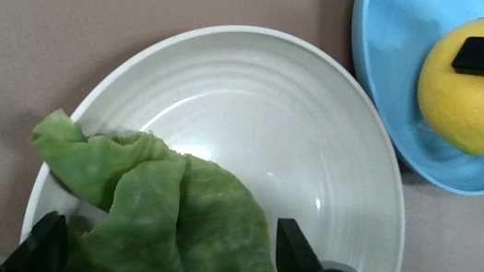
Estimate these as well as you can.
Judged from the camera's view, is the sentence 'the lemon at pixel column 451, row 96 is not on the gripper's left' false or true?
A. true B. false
A
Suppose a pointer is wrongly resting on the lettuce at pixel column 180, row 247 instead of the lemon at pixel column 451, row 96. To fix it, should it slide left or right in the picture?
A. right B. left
A
